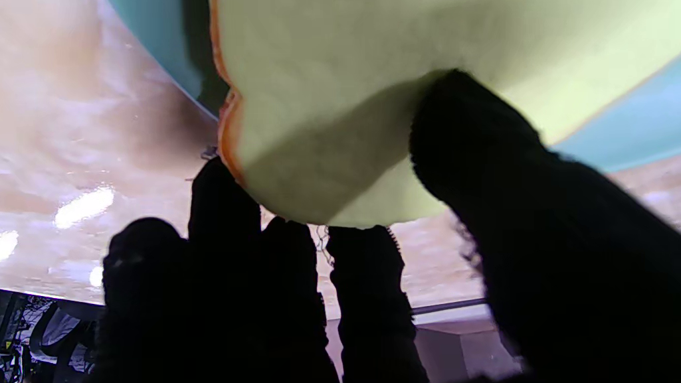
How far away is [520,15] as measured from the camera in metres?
0.066

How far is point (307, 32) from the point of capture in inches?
2.47

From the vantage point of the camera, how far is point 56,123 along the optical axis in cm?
12.9

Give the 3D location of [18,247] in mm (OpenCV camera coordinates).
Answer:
(-228, 40, 241)

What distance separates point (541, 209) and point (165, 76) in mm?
111

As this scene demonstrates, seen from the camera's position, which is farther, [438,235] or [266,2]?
[438,235]

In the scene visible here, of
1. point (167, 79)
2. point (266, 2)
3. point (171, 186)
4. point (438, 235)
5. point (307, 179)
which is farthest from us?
point (438, 235)

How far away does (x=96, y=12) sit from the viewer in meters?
0.091

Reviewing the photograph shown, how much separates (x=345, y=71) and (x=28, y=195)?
19.4 centimetres

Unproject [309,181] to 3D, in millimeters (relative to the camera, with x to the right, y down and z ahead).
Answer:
(-8, -3, 89)

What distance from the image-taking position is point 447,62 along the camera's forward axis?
0.071 m

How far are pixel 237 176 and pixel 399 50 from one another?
0.046 meters

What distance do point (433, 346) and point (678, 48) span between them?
1.205ft

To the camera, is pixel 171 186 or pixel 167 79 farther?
pixel 171 186

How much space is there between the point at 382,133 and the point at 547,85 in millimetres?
36

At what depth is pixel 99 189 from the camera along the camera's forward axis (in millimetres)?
174

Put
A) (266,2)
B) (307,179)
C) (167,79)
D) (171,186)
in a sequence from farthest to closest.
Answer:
(171,186), (167,79), (307,179), (266,2)

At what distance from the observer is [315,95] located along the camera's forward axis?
72mm

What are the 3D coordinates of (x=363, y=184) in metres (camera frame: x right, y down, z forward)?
(0.006, -0.002, 0.093)

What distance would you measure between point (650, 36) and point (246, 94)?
81 mm

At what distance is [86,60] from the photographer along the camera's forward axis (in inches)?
4.13

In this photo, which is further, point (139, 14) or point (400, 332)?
point (400, 332)

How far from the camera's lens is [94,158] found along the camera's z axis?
0.149m
